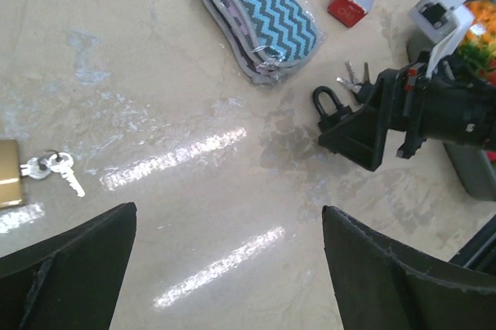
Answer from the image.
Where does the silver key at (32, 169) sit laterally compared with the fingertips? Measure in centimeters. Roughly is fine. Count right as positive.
-18
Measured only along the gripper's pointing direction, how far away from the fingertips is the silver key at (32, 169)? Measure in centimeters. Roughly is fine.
10
